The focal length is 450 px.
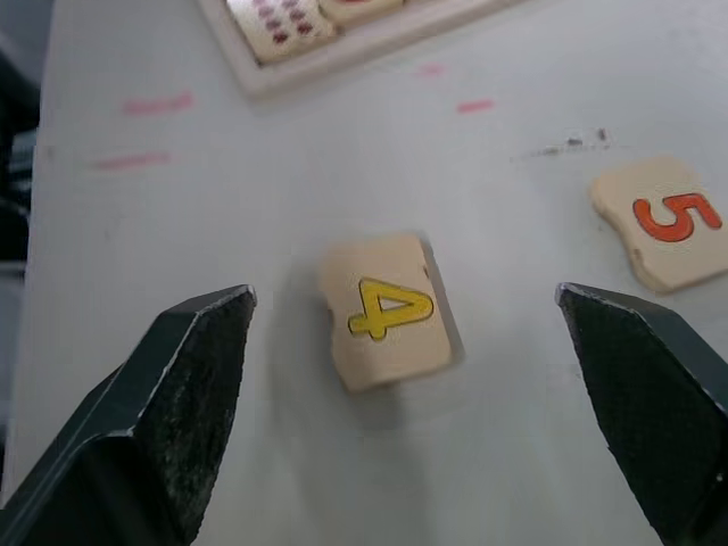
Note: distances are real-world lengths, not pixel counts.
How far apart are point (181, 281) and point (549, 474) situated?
0.101m

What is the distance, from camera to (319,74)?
143mm

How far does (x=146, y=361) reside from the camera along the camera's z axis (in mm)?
65

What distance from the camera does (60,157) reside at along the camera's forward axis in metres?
0.135

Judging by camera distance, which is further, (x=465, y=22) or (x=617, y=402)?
(x=465, y=22)

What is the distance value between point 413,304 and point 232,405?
49mm

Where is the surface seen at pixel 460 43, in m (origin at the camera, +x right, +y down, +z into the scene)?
(0.032, -0.076, 0.147)

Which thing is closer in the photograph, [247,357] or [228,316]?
[228,316]

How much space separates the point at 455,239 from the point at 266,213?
5.3cm

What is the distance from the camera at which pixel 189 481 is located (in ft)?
0.220

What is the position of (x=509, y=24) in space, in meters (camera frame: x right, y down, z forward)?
(0.049, -0.084, 0.150)

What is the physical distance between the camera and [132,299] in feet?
0.381

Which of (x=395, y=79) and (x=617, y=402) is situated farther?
(x=395, y=79)

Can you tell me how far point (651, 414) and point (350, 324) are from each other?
0.212 feet

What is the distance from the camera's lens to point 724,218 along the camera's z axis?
4.51 inches

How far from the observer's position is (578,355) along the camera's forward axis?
0.306 feet

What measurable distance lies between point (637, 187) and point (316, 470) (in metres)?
0.111

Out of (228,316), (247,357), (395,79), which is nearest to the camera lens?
(228,316)

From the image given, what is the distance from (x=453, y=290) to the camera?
11.5 cm

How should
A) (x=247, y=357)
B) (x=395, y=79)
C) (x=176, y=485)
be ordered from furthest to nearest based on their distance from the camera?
(x=395, y=79)
(x=247, y=357)
(x=176, y=485)

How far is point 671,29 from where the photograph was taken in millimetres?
145

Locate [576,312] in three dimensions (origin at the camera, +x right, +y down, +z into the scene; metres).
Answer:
(0.045, 0.009, 0.093)

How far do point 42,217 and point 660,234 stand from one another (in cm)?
17.0
